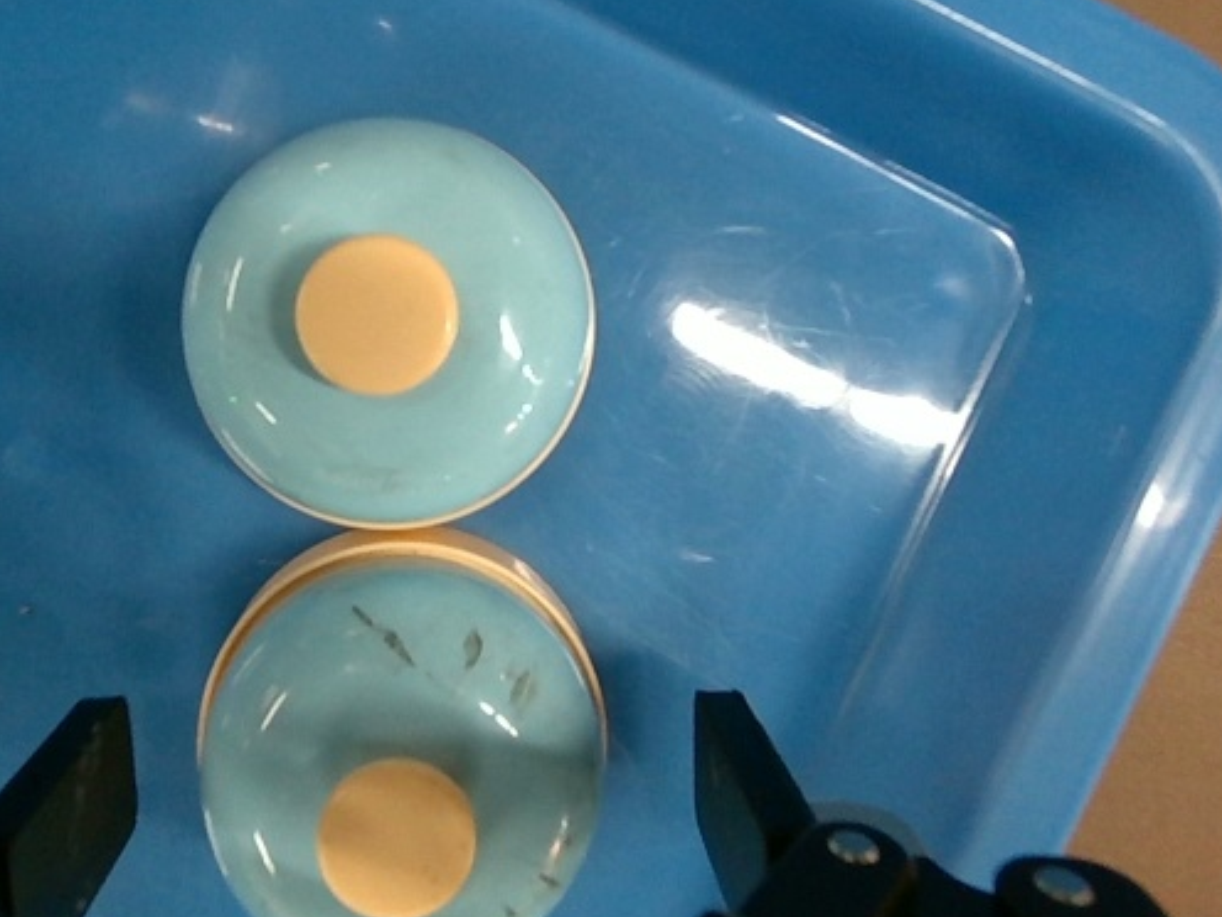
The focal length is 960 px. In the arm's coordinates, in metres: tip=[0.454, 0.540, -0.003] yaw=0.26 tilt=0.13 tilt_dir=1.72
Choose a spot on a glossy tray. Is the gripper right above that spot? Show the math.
Glossy tray: pixel (900, 459)
Where the gripper would land: (414, 711)
Error right in the picture ~ 0.084 m
Error up in the picture ~ 0.042 m
Picture right, in the arm's axes = (cos(yaw), sin(yaw)) = (cos(0.26), sin(0.26)) = (0.966, 0.257)
Picture up, in the arm's axes = (-sin(yaw), cos(yaw)) = (-0.257, 0.966)
Move = error right * picture right + error up * picture up = 0.084 * (0.966, 0.257) + 0.042 * (-0.257, 0.966) = (0.070, 0.062) m
Goal = tip + move = (0.454, 0.540) + (0.070, 0.062) = (0.524, 0.602) m
Distance to move = sqrt(0.070**2 + 0.062**2) = 0.094 m
Lined up (within 0.02 m)? 0.094 >= 0.02, so no
